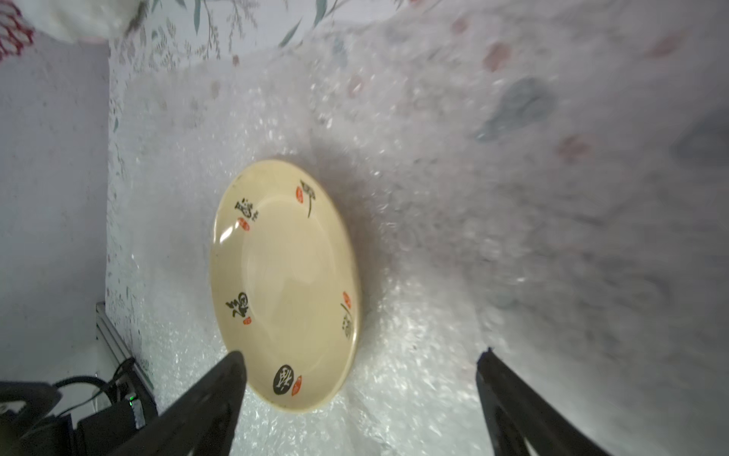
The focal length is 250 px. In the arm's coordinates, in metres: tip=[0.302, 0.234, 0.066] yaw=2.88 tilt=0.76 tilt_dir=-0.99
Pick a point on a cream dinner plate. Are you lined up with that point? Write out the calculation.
Cream dinner plate: pixel (284, 279)
Where the gripper would land if lowered straight down: (418, 326)
Offset right in the picture ≈ -0.099 m
Offset up in the picture ≈ 0.014 m
Picture right, in the arm's axes = (cos(yaw), sin(yaw)) = (cos(2.88), sin(2.88)) = (-0.966, 0.259)
Picture up, in the arm's axes = (-sin(yaw), cos(yaw)) = (-0.259, -0.966)
Move = offset right × picture right + offset up × picture up = -0.099 × (-0.966, 0.259) + 0.014 × (-0.259, -0.966) = (0.092, -0.039) m
Target = tip + move = (0.302, 0.234) + (0.092, -0.039) = (0.394, 0.195) m
Distance to move = √(0.092² + (-0.039)²) = 0.100 m
Lined up (within 0.02 m)? 0.100 ≥ 0.02, so no
